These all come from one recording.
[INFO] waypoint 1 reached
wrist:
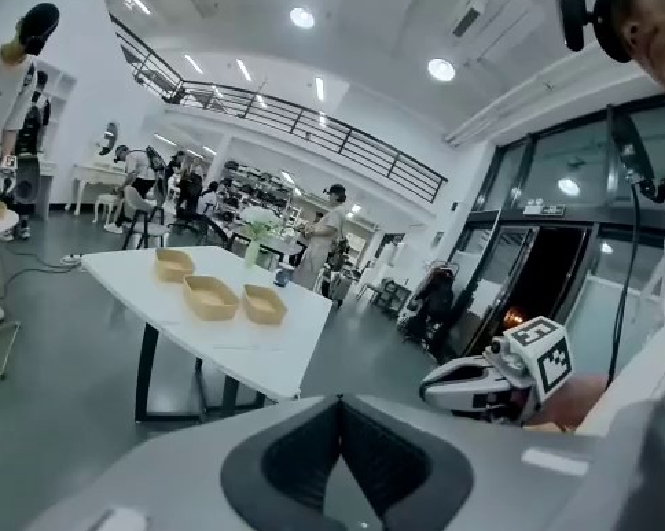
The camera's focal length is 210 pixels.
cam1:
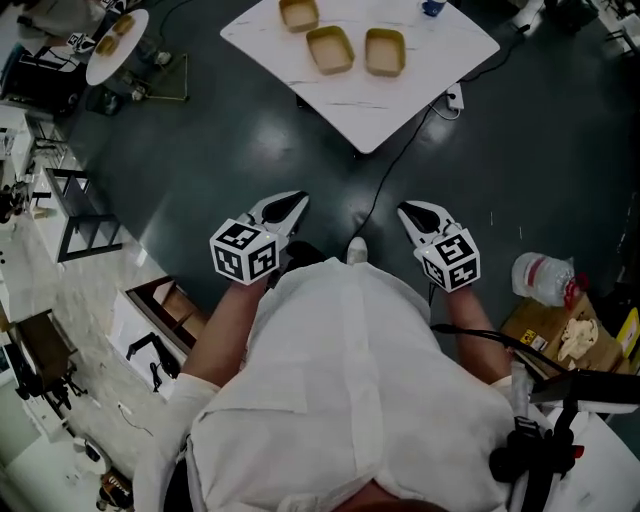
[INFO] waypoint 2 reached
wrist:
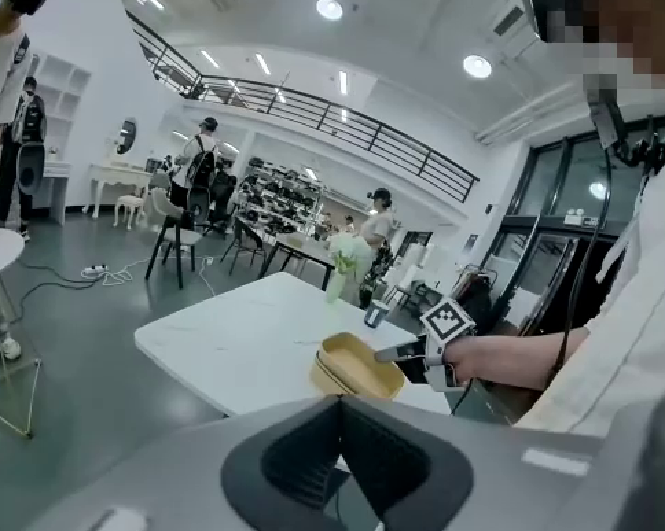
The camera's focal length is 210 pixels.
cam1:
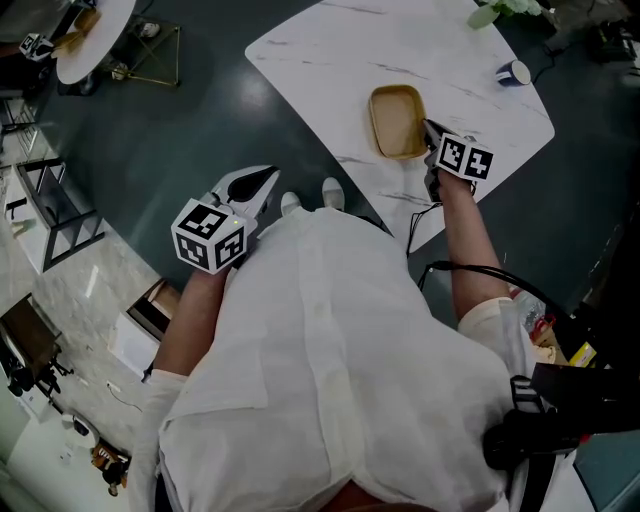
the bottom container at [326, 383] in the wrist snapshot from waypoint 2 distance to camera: 0.34 metres
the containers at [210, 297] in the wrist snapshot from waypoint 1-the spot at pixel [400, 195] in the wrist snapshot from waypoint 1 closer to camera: the containers at [210, 297] in the wrist snapshot from waypoint 1
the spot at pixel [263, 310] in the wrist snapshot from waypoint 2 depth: 0.55 metres
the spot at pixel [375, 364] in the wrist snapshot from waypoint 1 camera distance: 2.01 metres
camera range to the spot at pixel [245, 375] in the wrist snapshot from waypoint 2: 0.31 metres
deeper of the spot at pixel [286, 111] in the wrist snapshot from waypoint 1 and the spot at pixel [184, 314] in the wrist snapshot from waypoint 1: the spot at pixel [286, 111] in the wrist snapshot from waypoint 1
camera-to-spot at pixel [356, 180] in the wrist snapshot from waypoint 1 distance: 4.47 metres
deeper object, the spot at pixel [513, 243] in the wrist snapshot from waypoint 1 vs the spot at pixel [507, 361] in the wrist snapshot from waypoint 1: the spot at pixel [513, 243] in the wrist snapshot from waypoint 1
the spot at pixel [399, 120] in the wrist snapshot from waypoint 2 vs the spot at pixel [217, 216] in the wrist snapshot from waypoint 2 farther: the spot at pixel [399, 120] in the wrist snapshot from waypoint 2
